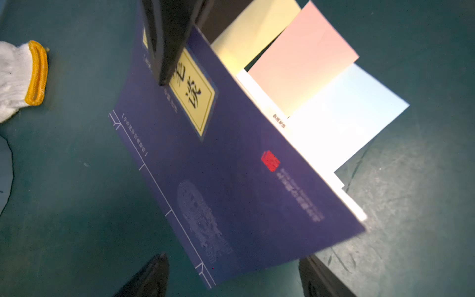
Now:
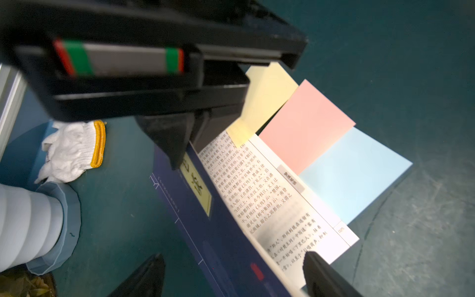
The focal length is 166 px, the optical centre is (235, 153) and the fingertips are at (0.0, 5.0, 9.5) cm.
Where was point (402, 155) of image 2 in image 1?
[399, 96]
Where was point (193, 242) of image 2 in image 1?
[162, 191]
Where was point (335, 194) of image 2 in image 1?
[326, 134]
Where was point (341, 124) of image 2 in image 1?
[344, 55]
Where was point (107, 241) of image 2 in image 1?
[51, 197]
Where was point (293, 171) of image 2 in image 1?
[283, 113]
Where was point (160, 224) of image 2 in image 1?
[119, 175]
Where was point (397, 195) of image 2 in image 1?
[388, 134]
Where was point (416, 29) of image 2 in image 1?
out of view
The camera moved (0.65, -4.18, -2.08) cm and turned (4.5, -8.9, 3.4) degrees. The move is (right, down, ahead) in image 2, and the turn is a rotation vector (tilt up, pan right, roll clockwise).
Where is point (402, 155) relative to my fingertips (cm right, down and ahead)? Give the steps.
Match in image 1: (399, 96)
Lens distortion: small
With the camera's turn undone = (399, 96) rotated by (-4.5, 8.9, -3.4) degrees = (449, 89)
Disparity in y = 89 − 155 = -66 px
Pixels from centre = 89 − 153 = -64 px
Depth = (focal length × move down − pixels from centre × move ahead) ÷ disparity = (166 × (-4.18) − (-64) × (-2.08)) ÷ (-66) = (-693.88 − 133.12) ÷ (-66) = -827 ÷ (-66) = 12.5 cm
Right of the camera = (x − centre x) × depth ÷ focal length = (402 − 235) × 12.5 ÷ 166 = 12.6 cm
Down from the camera = (y − centre y) × depth ÷ focal length = (155 − 153) × 12.5 ÷ 166 = 0.2 cm
Offset = (right, down, depth) − fingertips = (12.6, 0.2, 12.5) − (0.0, 5.0, 9.5) = (12.6, -4.8, 3.0) cm
If I closed now, would that point be between the fingertips? no
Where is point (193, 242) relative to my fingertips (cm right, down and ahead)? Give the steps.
Match in image 1: (162, 191)
Lens distortion: small, but non-square pixels can throw off triangulation
Depth by eye ≈ 17.2 cm
Right of the camera ≈ -4.3 cm
Down from the camera ≈ 8.6 cm
Offset = (right, down, depth) − fingertips = (-4.3, 8.6, 17.2) − (0.0, 5.0, 9.5) = (-4.3, 3.6, 7.7) cm
If I closed now, would that point be between the fingertips? no
